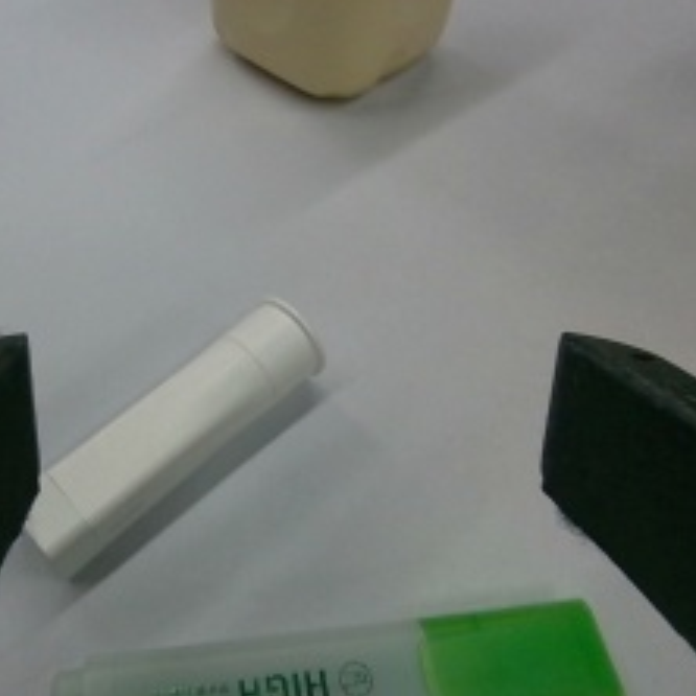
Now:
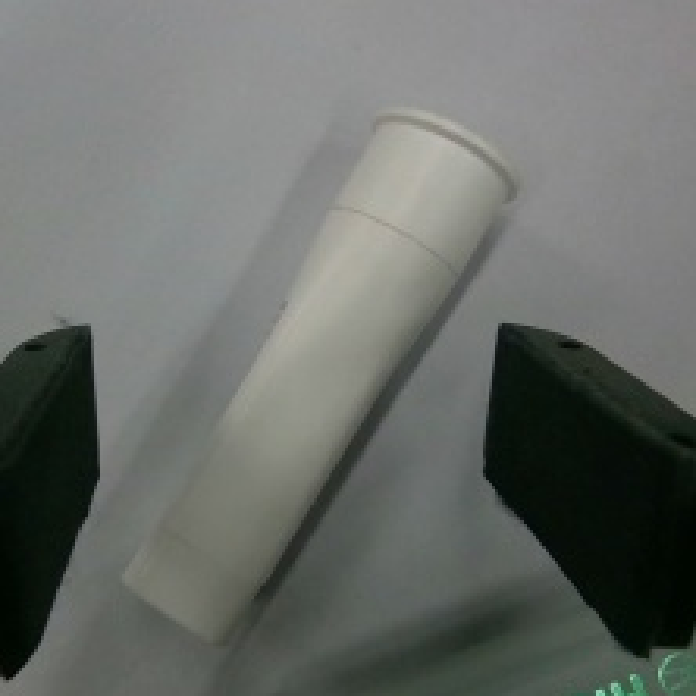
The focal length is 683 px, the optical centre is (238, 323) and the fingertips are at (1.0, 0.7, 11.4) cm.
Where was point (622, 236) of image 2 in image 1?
[394, 425]
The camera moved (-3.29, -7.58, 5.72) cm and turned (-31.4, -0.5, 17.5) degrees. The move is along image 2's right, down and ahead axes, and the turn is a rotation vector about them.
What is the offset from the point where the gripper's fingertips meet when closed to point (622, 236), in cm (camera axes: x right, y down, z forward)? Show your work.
Same point in image 1: (394, 425)
Lens distortion: small
Corrected for the turn = (394, 425) rotated by (31.4, 0.5, -17.5) degrees = (379, -20)
Disparity in y = -20 − 236 = -256 px
Pixels from centre = -20 − 323 = -343 px
Depth = (focal length × move down − pixels from centre × move ahead) / disparity = (683 × (-7.58) − (-343) × 5.72) / (-256) = (-5177.14 − (-1961.96)) / (-256) = -3215.18 / (-256) = 12.6 cm
Right of the camera = (x − centre x) × depth / focal length = (622 − 238) × 12.6 / 683 = 7.1 cm
Down from the camera = (y − centre y) × depth / focal length = (236 − 323) × 12.6 / 683 = -1.6 cm
Offset = (right, down, depth) − fingertips = (7.1, -1.6, 12.6) − (1.0, 0.7, 11.4) = (6.1, -2.3, 1.2) cm
Would the fingertips close on that exact spot? no
